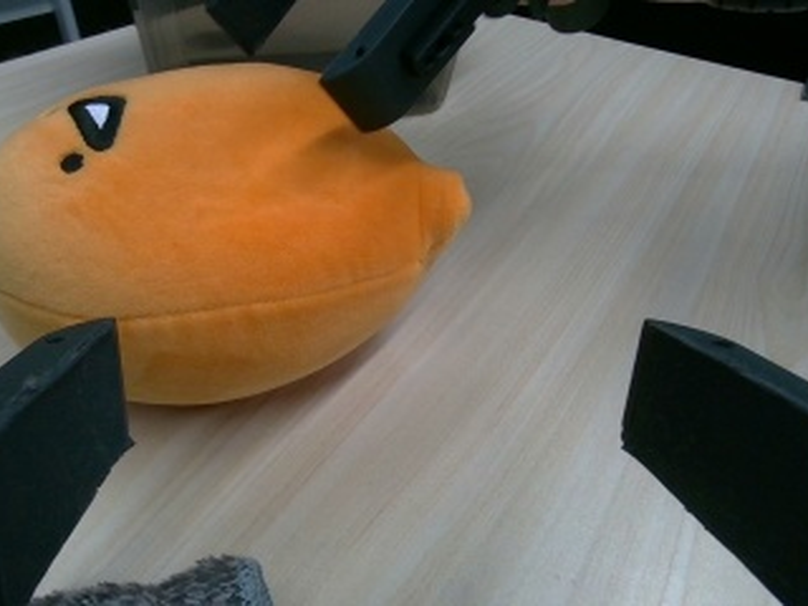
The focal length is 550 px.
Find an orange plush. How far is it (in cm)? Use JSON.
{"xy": [190, 208], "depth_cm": 13.9}
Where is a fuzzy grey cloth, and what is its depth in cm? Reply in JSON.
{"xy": [223, 582], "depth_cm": 14.4}
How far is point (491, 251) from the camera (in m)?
0.273
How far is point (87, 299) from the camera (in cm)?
13.6
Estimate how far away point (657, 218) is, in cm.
29.6
